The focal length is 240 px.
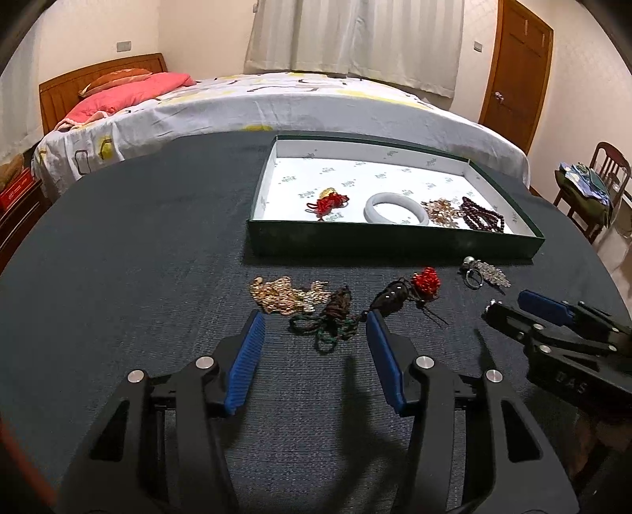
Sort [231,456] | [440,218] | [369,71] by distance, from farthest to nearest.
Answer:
[369,71] → [440,218] → [231,456]

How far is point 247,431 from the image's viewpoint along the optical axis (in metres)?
0.100

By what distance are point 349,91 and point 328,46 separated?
1.259 meters

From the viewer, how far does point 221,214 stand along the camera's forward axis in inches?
8.98

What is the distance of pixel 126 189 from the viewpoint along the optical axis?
263 mm

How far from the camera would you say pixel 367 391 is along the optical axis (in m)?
0.121

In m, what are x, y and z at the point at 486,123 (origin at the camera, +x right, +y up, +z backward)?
(1.576, 1.226, -1.598)

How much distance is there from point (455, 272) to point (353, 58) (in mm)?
1897

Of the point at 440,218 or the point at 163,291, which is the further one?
the point at 440,218

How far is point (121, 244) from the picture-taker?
188 millimetres

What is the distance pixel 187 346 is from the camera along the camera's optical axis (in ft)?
0.427

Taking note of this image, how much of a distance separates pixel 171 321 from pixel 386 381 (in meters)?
0.139

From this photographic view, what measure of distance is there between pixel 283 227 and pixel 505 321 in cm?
17.1

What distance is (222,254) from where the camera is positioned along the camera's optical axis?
0.190 meters

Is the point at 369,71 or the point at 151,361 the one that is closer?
the point at 151,361

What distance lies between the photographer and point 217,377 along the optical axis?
0.069m

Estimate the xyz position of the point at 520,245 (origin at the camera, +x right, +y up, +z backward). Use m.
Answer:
(0.220, 0.011, -0.195)

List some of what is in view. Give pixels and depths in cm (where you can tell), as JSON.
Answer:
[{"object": "dark worktop", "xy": [119, 277], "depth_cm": 15.9}, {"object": "green tray", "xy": [395, 241], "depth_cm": 18.4}, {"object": "tangled green-brown cord necklace", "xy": [330, 322]}]
